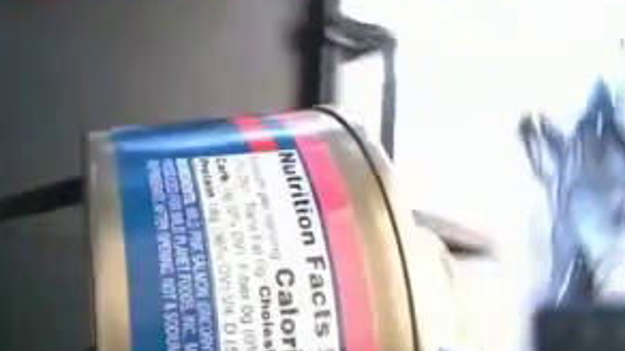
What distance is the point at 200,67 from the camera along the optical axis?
484 mm

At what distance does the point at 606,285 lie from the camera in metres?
3.05

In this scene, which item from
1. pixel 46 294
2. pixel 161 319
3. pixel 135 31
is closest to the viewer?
pixel 161 319

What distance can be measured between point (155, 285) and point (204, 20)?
43.3 cm

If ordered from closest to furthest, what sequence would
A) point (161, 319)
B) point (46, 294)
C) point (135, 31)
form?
point (161, 319) < point (46, 294) < point (135, 31)

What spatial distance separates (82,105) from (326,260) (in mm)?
347

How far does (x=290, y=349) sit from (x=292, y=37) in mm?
501

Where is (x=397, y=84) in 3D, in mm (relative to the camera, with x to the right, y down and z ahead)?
(75, -82, 673)

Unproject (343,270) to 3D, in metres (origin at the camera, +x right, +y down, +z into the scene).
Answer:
(0.004, 0.012, 0.089)

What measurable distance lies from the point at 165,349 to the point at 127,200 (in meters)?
0.02

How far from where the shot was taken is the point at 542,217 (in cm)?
287.4

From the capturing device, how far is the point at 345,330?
87mm

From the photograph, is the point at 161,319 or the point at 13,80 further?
the point at 13,80

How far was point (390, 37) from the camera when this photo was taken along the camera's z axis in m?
0.62

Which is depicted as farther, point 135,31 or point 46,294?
point 135,31

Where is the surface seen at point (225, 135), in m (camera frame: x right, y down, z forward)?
(-0.013, -0.006, 0.104)

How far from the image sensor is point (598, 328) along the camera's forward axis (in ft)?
9.03

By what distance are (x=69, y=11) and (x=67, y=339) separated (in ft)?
0.64

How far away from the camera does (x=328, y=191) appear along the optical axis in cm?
9.5

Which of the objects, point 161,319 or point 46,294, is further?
point 46,294

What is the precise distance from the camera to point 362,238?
0.09m

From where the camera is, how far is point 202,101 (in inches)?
18.90
